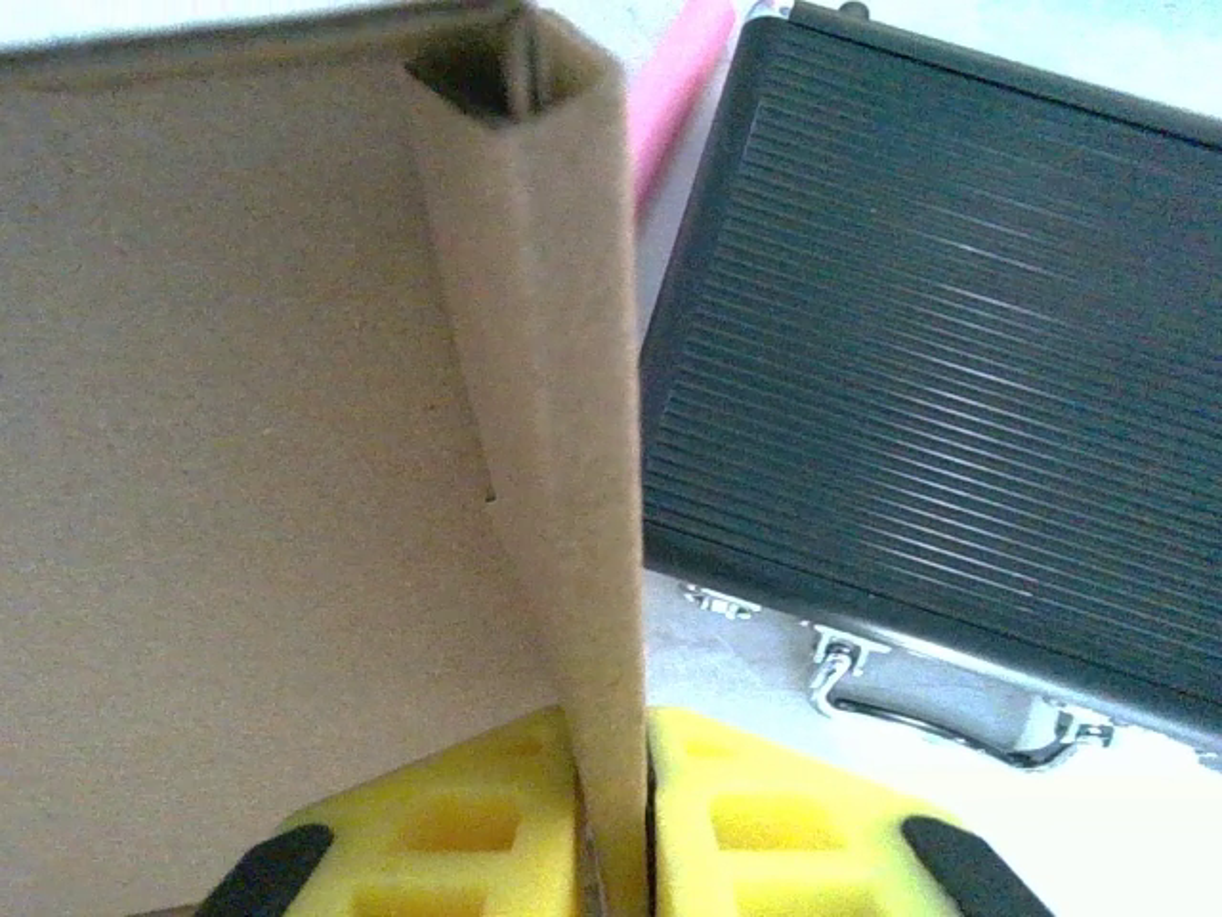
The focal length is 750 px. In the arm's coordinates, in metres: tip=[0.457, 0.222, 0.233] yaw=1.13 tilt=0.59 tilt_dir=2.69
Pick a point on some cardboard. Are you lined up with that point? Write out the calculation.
Cardboard: pixel (319, 514)
Where the gripper would land: (614, 744)
Gap right in the picture ≈ -0.040 m
Gap up in the picture ≈ 0.030 m
Picture right, in the arm's axes = (cos(yaw), sin(yaw)) = (cos(1.13), sin(1.13)) = (0.427, 0.904)
Picture up, in the arm's axes = (-sin(yaw), cos(yaw)) = (-0.904, 0.427)
Move = gap right · picture right + gap up · picture up = -0.040 · (0.427, 0.904) + 0.030 · (-0.904, 0.427) = (-0.044, -0.023) m
Goal = tip + move = (0.457, 0.222) + (-0.044, -0.023) = (0.413, 0.199) m
Length of the move = √((-0.044)² + (-0.023)²) = 0.050 m
Lined up (within 0.02 m)? 0.050 ≥ 0.02, so no
